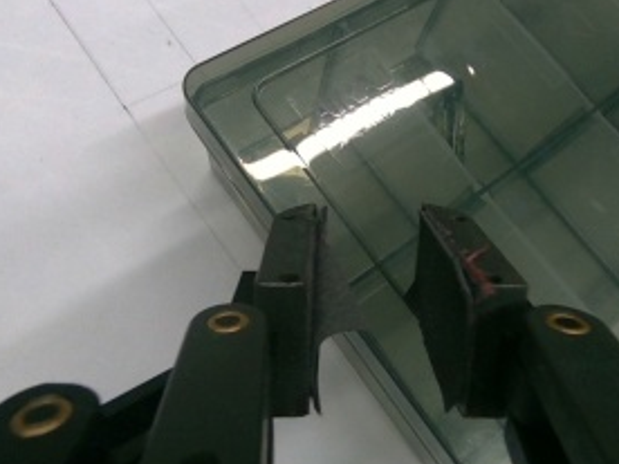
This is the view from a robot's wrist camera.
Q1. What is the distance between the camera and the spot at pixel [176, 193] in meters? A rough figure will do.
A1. 0.16 m.

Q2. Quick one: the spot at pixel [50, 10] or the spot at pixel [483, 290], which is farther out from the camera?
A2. The spot at pixel [50, 10].

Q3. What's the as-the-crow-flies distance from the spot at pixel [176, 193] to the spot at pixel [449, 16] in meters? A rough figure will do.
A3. 0.11 m.

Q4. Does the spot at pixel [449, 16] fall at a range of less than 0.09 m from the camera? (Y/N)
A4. N.

